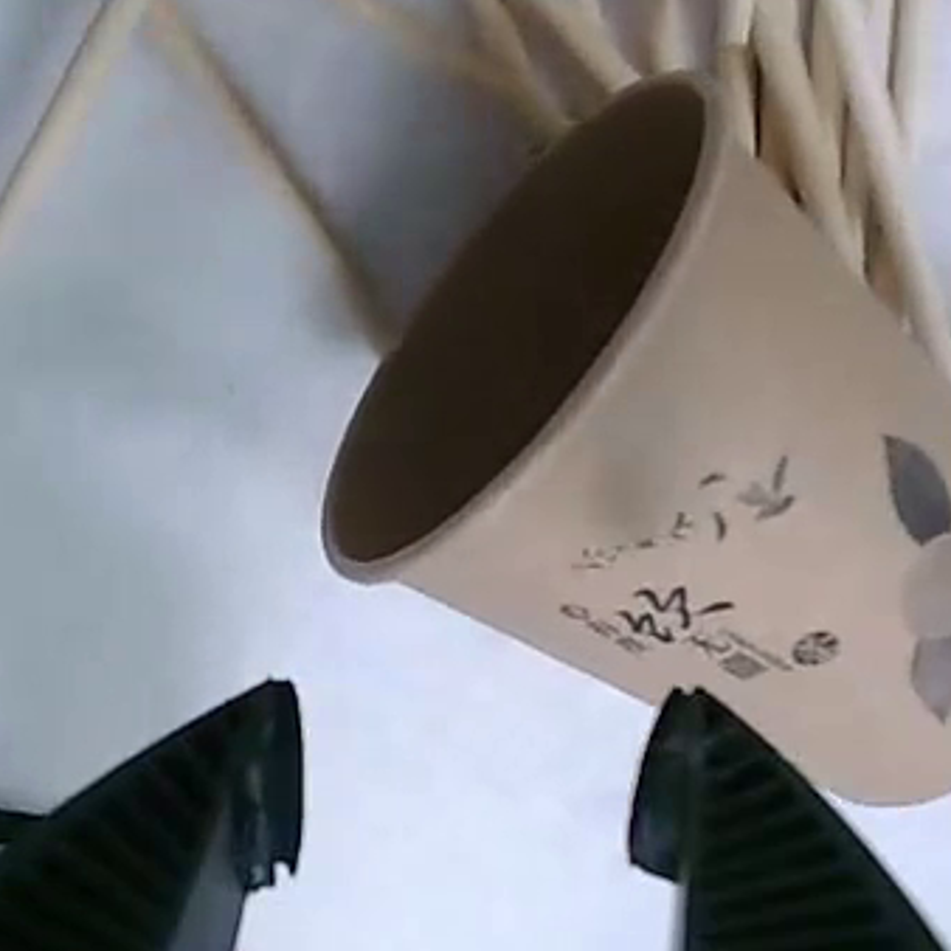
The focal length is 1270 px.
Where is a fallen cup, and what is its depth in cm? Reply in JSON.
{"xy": [724, 460], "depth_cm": 13.4}
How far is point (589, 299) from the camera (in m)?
0.181
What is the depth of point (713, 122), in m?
0.137
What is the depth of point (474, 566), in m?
0.139
